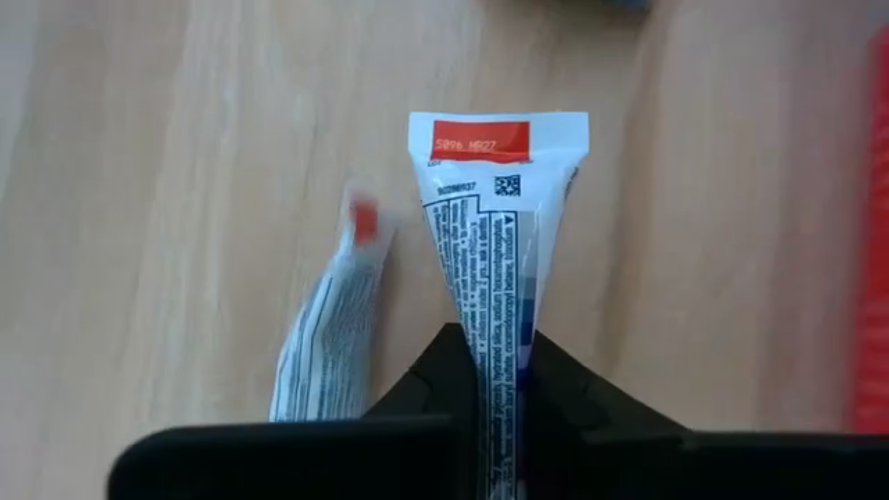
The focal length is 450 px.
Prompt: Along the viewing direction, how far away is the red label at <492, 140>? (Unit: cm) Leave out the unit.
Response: 9

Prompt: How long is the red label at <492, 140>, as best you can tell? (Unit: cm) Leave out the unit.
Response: 2

